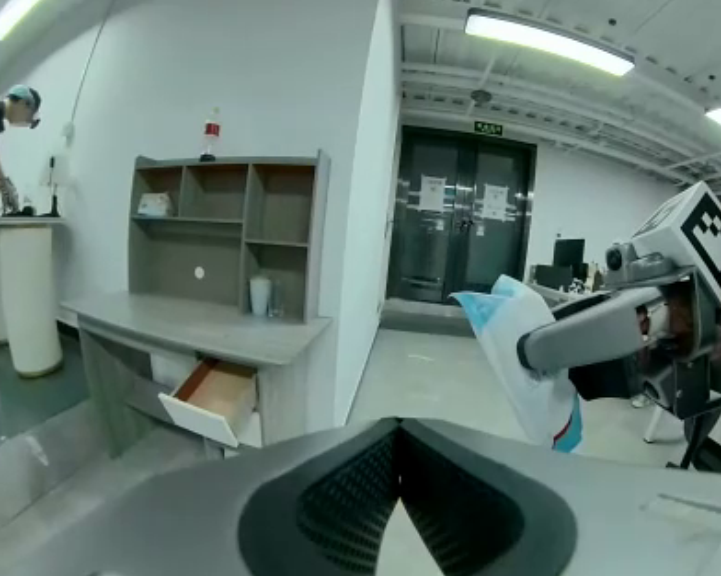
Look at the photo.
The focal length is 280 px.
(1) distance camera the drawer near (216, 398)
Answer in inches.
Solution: 28.7 in
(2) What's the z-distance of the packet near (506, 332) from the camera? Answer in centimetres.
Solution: 16.1 cm
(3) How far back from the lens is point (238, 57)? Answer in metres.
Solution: 1.000 m
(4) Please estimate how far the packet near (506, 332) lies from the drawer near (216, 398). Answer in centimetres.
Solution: 81.0 cm
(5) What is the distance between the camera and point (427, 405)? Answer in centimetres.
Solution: 174.5 cm
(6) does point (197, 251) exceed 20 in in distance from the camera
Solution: Yes
